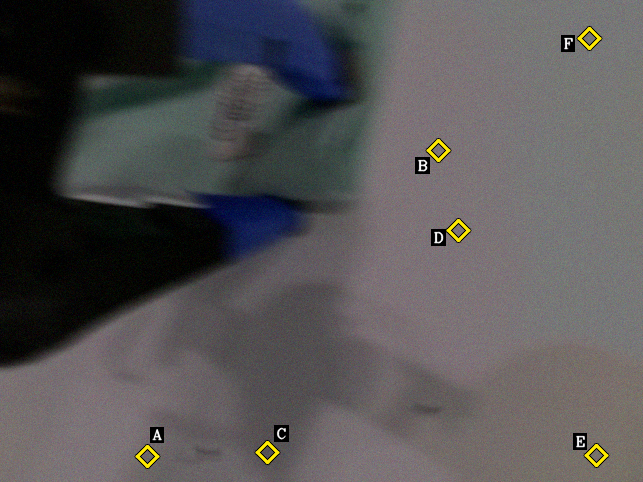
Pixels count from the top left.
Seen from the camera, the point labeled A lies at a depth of 13.0cm.
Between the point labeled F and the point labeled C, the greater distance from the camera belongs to the point labeled C.
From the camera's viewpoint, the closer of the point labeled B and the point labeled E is the point labeled E.
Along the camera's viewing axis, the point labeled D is 9.2cm out.
